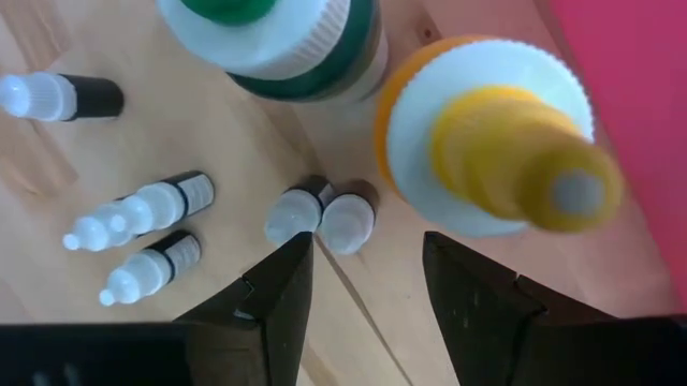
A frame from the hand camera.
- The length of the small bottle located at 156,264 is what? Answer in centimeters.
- 4.7 centimeters
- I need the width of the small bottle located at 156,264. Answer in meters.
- 0.017 meters
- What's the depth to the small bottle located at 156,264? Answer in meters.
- 0.140 meters
